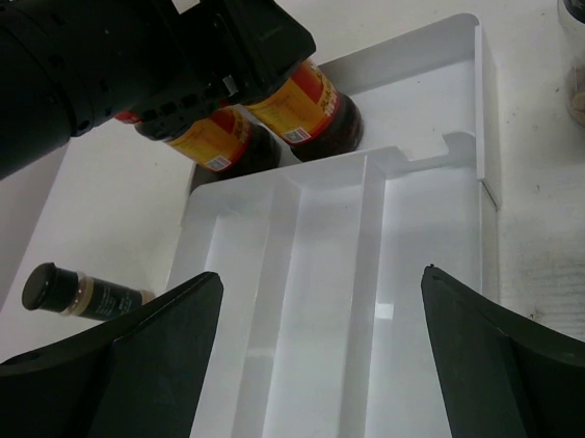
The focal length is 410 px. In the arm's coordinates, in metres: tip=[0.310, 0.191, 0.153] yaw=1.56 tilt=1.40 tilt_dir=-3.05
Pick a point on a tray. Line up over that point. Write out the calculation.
Tray: pixel (322, 382)
Spot straight below the gripper: (442, 344)
Offset right in the picture: about -0.086 m
Offset up in the picture: about -0.015 m
Picture right, in the arm's axes = (cos(yaw), sin(yaw)) = (cos(1.56), sin(1.56)) = (0.011, 1.000)
Picture up, in the arm's axes = (-sin(yaw), cos(yaw)) = (-1.000, 0.011)
Move = offset right * picture right + offset up * picture up = -0.086 * (0.011, 1.000) + (-0.015) * (-1.000, 0.011) = (0.014, -0.086) m
Target = tip + move = (0.310, 0.191) + (0.014, -0.086) = (0.324, 0.105) m
Length of the move = sqrt(0.014^2 + (-0.086)^2) = 0.087 m
Already lined up (within 0.02 m)? 0.087 >= 0.02, so no
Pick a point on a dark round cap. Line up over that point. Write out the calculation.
Dark round cap: pixel (49, 290)
Spot straight below the gripper: (442, 344)
Offset right in the picture: about -0.288 m
Offset up in the picture: about 0.060 m
Picture right, in the arm's axes = (cos(yaw), sin(yaw)) = (cos(1.56), sin(1.56)) = (0.011, 1.000)
Picture up, in the arm's axes = (-sin(yaw), cos(yaw)) = (-1.000, 0.011)
Move = offset right * picture right + offset up * picture up = -0.288 * (0.011, 1.000) + 0.060 * (-1.000, 0.011) = (-0.063, -0.287) m
Target = tip + move = (0.310, 0.191) + (-0.063, -0.287) = (0.247, -0.096) m
Length of the move = sqrt((-0.063)^2 + (-0.287)^2) = 0.294 m
Already lined up (within 0.02 m)? 0.294 >= 0.02, so no
